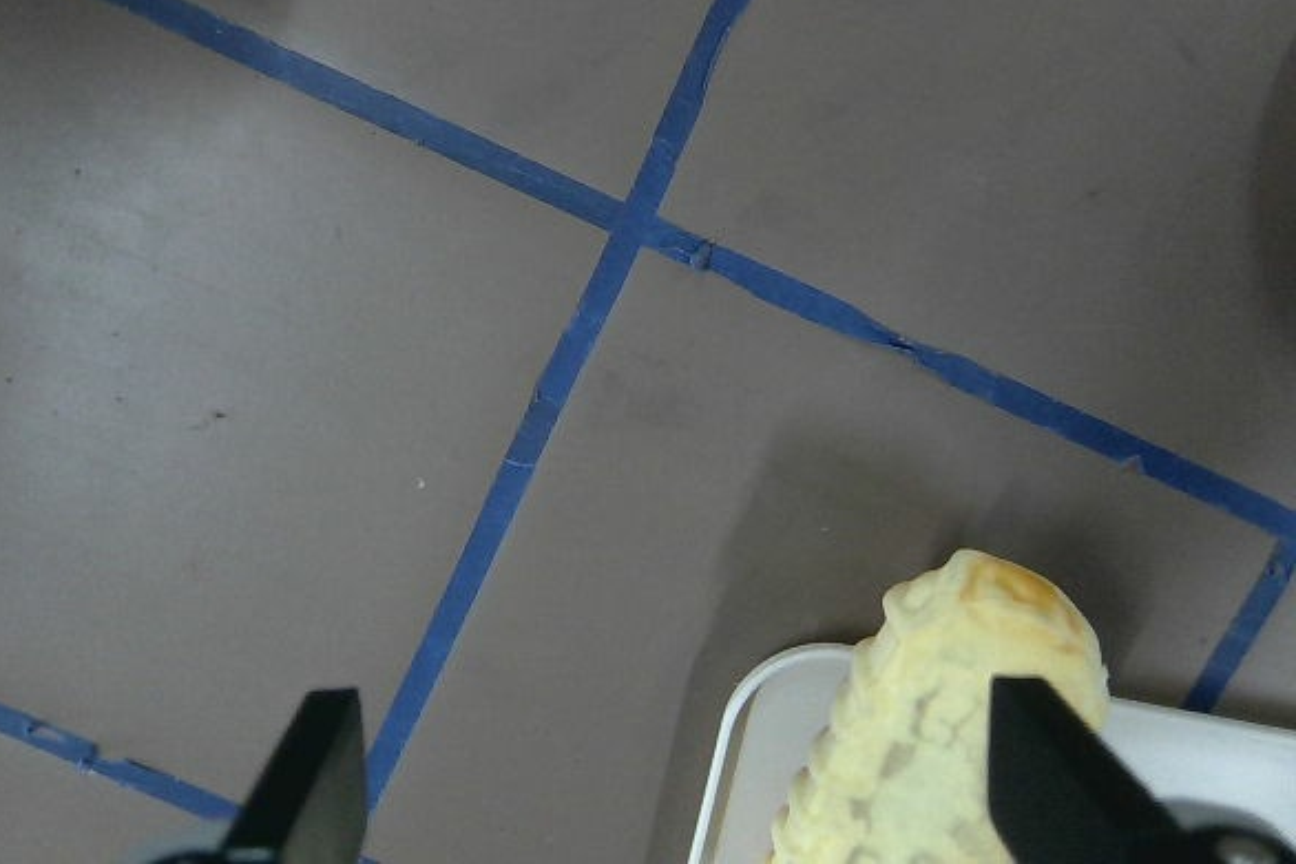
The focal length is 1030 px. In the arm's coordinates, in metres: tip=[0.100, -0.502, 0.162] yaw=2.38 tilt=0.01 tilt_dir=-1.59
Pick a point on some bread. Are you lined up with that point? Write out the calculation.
Bread: at (890, 792)
Where the gripper would land: (635, 460)
Error right in the picture ≈ 0.069 m
Error up in the picture ≈ -0.085 m
Picture right, in the arm's axes = (cos(yaw), sin(yaw)) = (cos(2.38), sin(2.38)) = (-0.724, 0.690)
Picture up, in the arm's axes = (-sin(yaw), cos(yaw)) = (-0.690, -0.724)
Move = error right * picture right + error up * picture up = 0.069 * (-0.724, 0.690) + (-0.085) * (-0.690, -0.724) = (0.009, 0.109) m
Goal = tip + move = (0.100, -0.502) + (0.009, 0.109) = (0.109, -0.393) m
Distance to move = sqrt(0.009^2 + 0.109^2) = 0.109 m
Lined up (within 0.02 m)? 0.109 >= 0.02, so no
